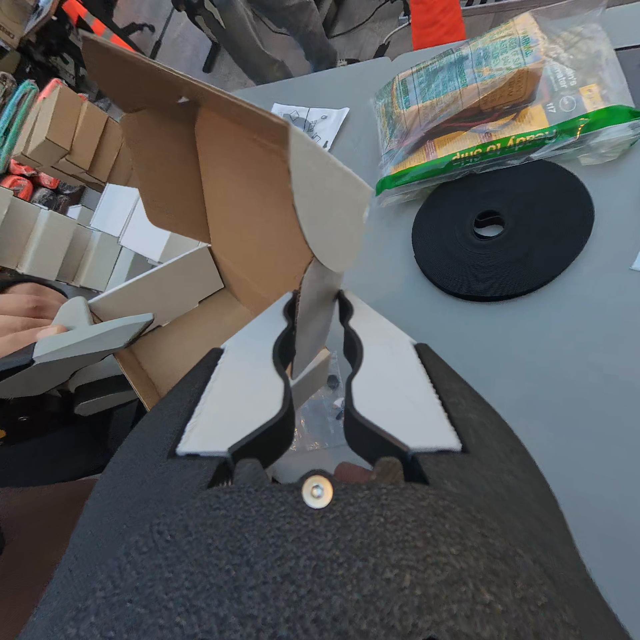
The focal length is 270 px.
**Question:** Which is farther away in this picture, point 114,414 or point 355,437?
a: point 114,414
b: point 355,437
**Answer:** a

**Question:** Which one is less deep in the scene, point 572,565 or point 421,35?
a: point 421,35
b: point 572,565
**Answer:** b

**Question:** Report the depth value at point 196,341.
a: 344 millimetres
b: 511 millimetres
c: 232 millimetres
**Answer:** c

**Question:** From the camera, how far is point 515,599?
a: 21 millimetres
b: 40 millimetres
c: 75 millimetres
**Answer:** b

